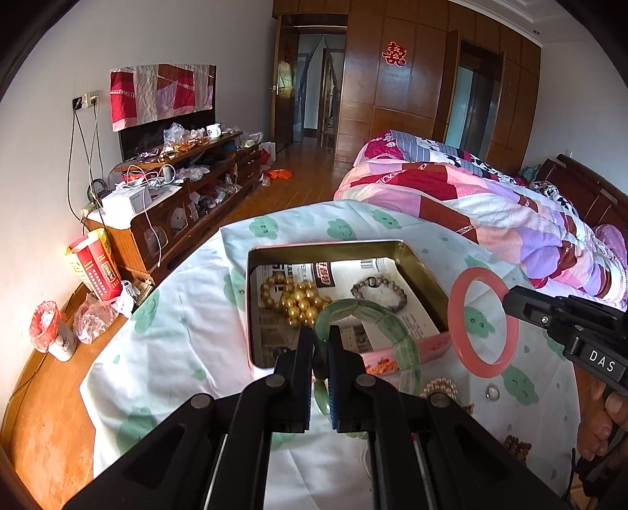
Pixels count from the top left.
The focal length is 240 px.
Question: Please compute the straight-line distance between the point at column 471, row 375 and the point at column 370, row 75. Measure in meters.
Answer: 3.10

Question: Could you estimate how much farther the point at column 213, row 94 is from the camera than the point at column 441, row 288? Measure in meters.
Answer: 1.10

Question: The point at column 511, row 318 vs the point at column 251, row 204: is the first one nearer the camera?
Answer: yep

Question: Are the camera and the point at column 370, row 75 separated by more than 4 metres?
Answer: nope

Question: How far back is the point at column 397, row 73 relative to the point at column 471, row 375, as seen by the camera? Measure in meters.
Answer: 1.79

Question: Please compute the straight-line distance between the point at column 251, row 204 and the point at column 511, row 318. Measure in meters.
Answer: 1.80

